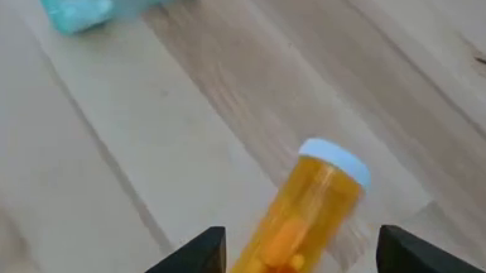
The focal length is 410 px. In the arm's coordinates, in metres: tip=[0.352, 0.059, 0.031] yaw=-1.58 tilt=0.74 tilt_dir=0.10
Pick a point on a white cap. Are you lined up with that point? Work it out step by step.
White cap: pixel (317, 148)
Where the gripper would land if lowered straight down: (305, 256)
Offset right in the picture ≈ 0.005 m
Offset up in the picture ≈ 0.034 m
Picture right, in the arm's axes = (cos(yaw), sin(yaw)) = (cos(-1.58), sin(-1.58)) = (-0.009, -1.000)
Picture up, in the arm's axes = (-sin(yaw), cos(yaw)) = (1.000, -0.009)
Move = offset right × picture right + offset up × picture up = 0.005 × (-0.009, -1.000) + 0.034 × (1.000, -0.009) = (0.034, -0.005) m
Goal = tip + move = (0.352, 0.059) + (0.034, -0.005) = (0.386, 0.054) m
Distance to move = √(0.034² + (-0.005)²) = 0.034 m
Lined up (within 0.02 m)? 0.034 ≥ 0.02, so no
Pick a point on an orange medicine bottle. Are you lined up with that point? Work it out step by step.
Orange medicine bottle: pixel (323, 190)
Where the gripper would land if lowered straight down: (305, 256)
Offset right in the picture ≈ 0.006 m
Offset up in the picture ≈ 0.020 m
Picture right, in the arm's axes = (cos(yaw), sin(yaw)) = (cos(-1.58), sin(-1.58)) = (-0.009, -1.000)
Picture up, in the arm's axes = (-sin(yaw), cos(yaw)) = (1.000, -0.009)
Move = offset right × picture right + offset up × picture up = 0.006 × (-0.009, -1.000) + 0.020 × (1.000, -0.009) = (0.020, -0.006) m
Goal = tip + move = (0.352, 0.059) + (0.020, -0.006) = (0.372, 0.053) m
Distance to move = √(0.020² + (-0.006)²) = 0.021 m
Lined up (within 0.02 m)? 0.021 ≥ 0.02, so no
